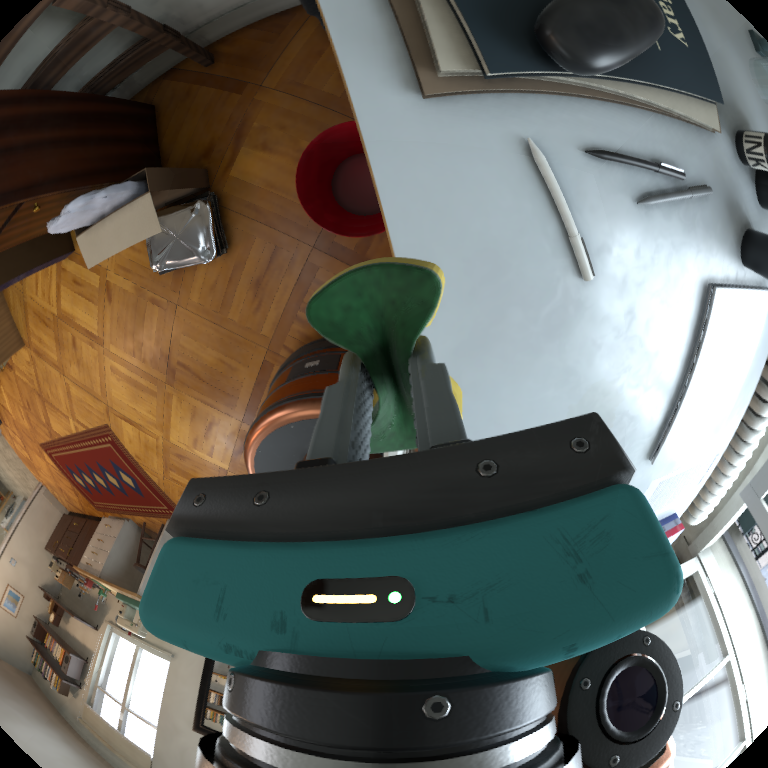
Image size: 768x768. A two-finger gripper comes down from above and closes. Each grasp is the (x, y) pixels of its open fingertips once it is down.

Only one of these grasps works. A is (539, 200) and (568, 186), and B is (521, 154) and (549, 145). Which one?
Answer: A

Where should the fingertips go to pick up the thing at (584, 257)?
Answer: [[549, 218], [574, 205]]

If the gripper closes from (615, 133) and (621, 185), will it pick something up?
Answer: Yes

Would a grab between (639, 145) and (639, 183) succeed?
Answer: Yes

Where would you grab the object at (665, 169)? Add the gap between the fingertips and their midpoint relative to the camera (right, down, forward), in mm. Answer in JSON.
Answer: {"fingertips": [[637, 148], [638, 178]], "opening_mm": 31, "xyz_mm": [243, -211, 170]}

